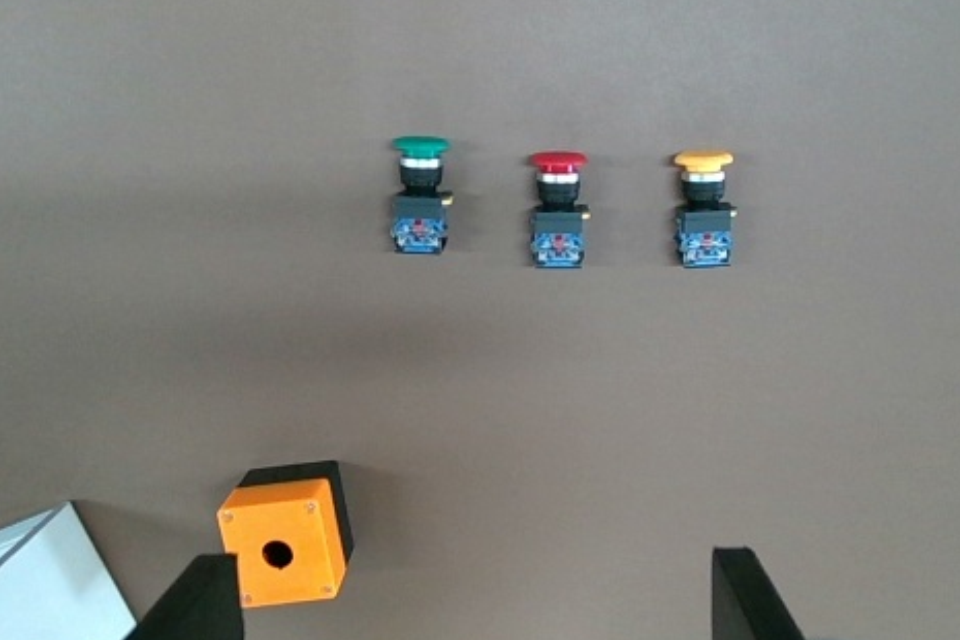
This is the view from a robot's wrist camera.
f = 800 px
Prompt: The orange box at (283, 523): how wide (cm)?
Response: 9.0 centimetres or so.

